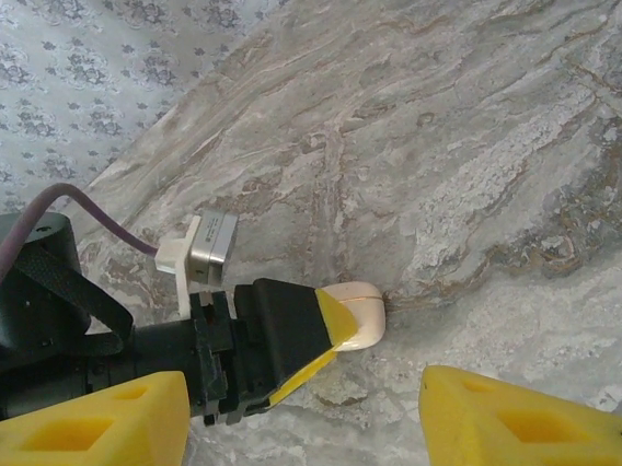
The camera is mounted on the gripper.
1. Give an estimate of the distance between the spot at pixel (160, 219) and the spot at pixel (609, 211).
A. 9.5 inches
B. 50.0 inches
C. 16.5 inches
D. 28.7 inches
C.
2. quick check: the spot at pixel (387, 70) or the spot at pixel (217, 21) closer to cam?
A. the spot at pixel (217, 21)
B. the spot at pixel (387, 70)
B.
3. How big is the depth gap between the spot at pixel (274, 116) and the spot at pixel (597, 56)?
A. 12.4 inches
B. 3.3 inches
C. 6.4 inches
C.
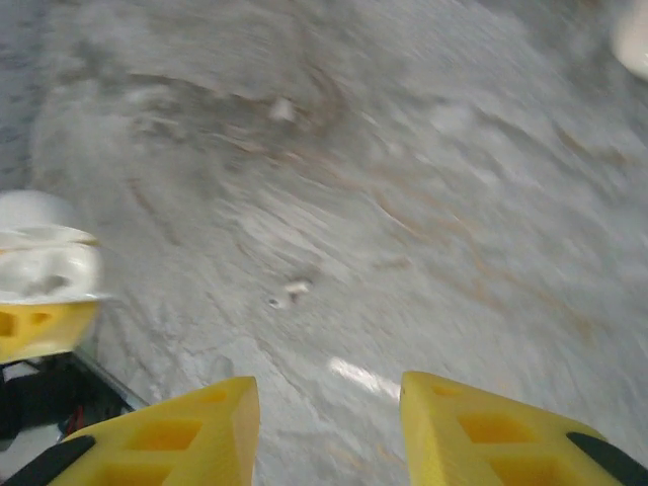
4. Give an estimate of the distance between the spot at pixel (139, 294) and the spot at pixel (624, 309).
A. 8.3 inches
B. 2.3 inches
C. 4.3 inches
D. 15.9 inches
D.
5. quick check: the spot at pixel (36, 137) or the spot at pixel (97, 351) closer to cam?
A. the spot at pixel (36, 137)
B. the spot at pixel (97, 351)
B.
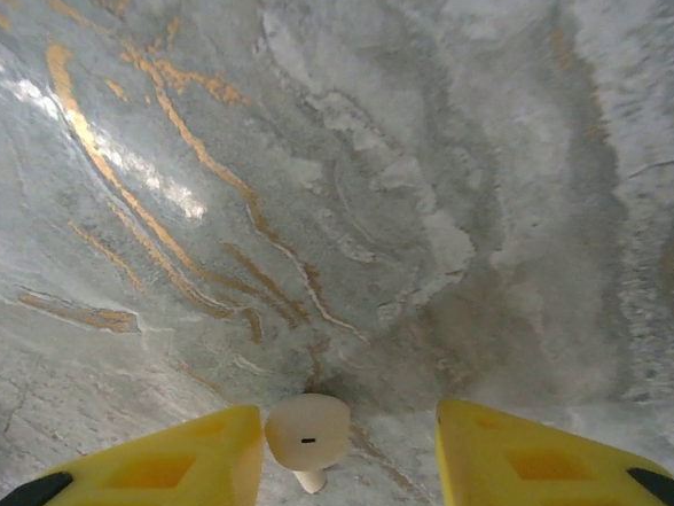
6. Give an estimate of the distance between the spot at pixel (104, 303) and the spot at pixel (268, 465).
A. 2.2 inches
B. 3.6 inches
A.
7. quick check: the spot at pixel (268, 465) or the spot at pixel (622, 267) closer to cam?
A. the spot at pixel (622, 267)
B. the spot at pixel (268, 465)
A.
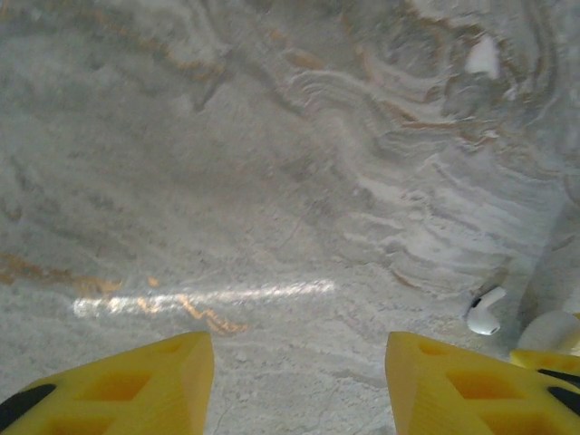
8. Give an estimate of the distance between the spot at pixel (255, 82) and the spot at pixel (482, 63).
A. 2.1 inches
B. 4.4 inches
B.
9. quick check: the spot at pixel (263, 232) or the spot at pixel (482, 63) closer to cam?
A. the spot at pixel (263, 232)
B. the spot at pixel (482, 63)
A.
